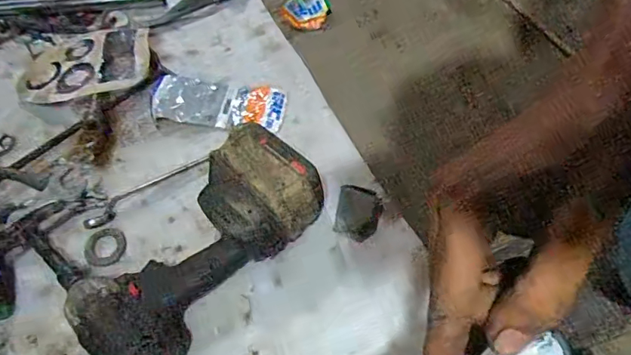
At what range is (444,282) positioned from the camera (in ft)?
0.670

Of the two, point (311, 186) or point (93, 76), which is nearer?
point (311, 186)

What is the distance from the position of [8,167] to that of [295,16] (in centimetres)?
44.6

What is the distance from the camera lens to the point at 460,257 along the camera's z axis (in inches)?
8.06

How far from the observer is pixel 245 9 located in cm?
74.8

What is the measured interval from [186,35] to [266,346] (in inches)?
19.28

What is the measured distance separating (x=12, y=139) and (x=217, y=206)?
0.336 m

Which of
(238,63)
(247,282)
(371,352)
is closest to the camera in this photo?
(371,352)

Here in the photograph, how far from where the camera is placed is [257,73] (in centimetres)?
66.5

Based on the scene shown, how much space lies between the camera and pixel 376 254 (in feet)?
1.616

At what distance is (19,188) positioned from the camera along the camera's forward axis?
1.831 feet

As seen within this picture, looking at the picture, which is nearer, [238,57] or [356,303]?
[356,303]

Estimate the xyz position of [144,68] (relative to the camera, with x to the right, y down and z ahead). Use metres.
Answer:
(-0.237, -0.151, 0.663)

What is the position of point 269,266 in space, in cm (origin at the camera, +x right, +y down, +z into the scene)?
(-4.9, 9.3, 50.2)

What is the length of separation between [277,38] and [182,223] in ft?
1.058

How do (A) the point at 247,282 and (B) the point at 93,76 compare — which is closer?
(A) the point at 247,282

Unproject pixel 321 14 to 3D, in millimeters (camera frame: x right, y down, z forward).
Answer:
(10, -253, 743)

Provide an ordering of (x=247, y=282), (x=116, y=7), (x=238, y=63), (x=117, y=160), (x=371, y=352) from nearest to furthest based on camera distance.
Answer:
1. (x=371, y=352)
2. (x=247, y=282)
3. (x=117, y=160)
4. (x=238, y=63)
5. (x=116, y=7)

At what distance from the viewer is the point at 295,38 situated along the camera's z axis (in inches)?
28.29

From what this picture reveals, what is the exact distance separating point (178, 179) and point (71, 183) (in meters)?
0.126

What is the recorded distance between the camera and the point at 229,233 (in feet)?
1.506

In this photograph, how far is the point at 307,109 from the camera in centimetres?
62.4

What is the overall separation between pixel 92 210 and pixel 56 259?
6.9cm
